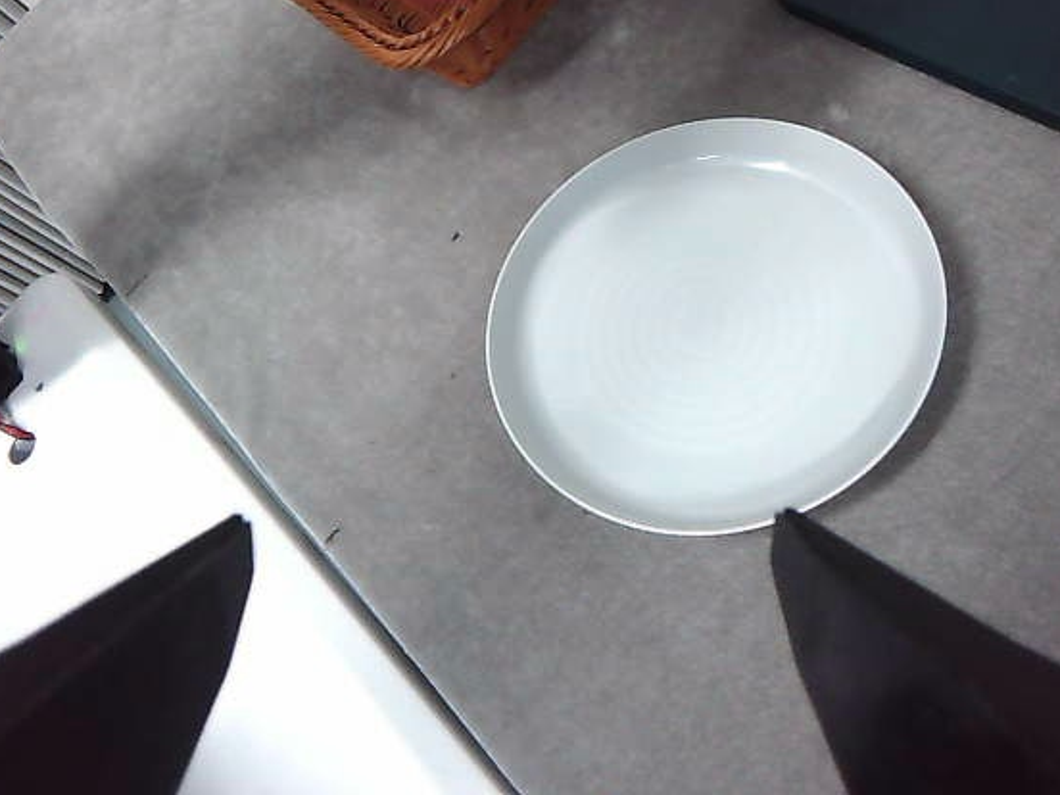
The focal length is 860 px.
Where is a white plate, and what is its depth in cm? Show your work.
Position in the image: (717, 313)
Endpoints: (498, 409), (933, 242)
Size in pixels = sqrt((933 - 498)^2 + (409 - 242)^2) = 466 px
Actual size ≈ 18.6 cm
Depth = focal length * actual size / size in pixels = 860 * 18.6 / 466 = 34.3 cm
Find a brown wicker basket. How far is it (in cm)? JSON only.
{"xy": [461, 37], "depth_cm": 41.9}
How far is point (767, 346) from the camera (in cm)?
35.3
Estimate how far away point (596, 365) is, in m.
0.38
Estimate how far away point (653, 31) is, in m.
0.45
